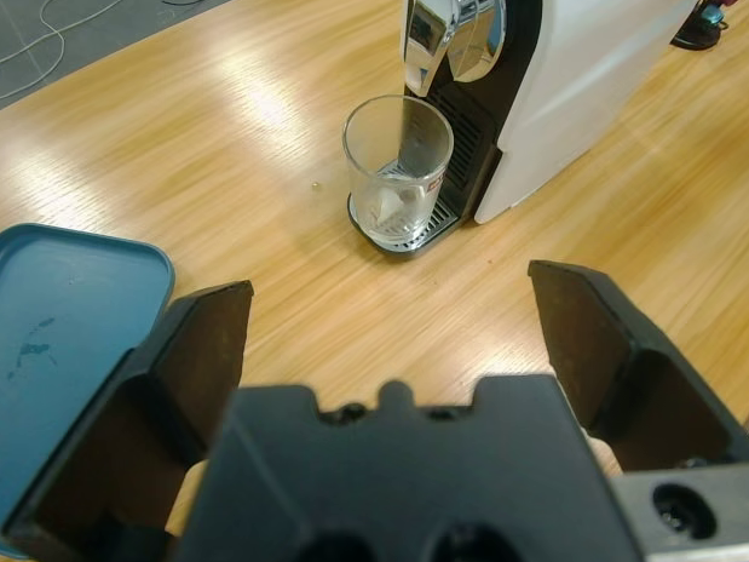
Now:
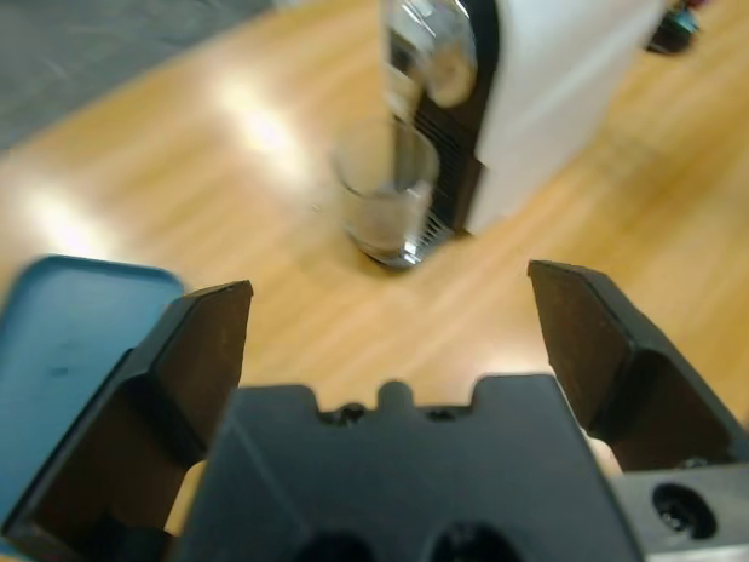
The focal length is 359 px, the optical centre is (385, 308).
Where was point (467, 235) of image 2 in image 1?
[475, 224]
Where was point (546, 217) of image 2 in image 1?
[556, 210]
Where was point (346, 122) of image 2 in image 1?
[352, 96]
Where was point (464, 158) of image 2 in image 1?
[481, 142]
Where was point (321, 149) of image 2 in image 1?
[324, 124]
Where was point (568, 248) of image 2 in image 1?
[577, 244]
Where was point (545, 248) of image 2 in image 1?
[553, 242]
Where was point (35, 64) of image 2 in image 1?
[28, 21]
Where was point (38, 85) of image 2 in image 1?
[29, 42]
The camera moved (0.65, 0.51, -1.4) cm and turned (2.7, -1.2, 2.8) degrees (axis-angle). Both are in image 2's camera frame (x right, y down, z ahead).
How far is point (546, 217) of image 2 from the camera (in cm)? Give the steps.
Same point in image 1: (556, 210)
Lens distortion: small
Corrected for the turn = (556, 210) rotated by (-2.7, 1.2, -2.8) degrees = (559, 219)
Shift in x = 559 − 546 = 13 px
Pixels from centre = 559 − 385 = 174 px
Depth = (focal length × move right − pixels from centre × move ahead) / shift = (359 × 0.65 − 174 × (-1.4)) / 13 = (233.35 − (-243.6)) / 13 = 476.95 / 13 = 36.7 cm
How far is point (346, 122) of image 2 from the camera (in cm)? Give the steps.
Same point in image 1: (352, 96)
Lens distortion: small
Corrected for the turn = (352, 96) rotated by (-2.7, 1.2, -2.8) degrees = (351, 120)
Shift in x = 351 − 346 = 5 px, too small to triangulate
Depth ≈ 41.0 cm
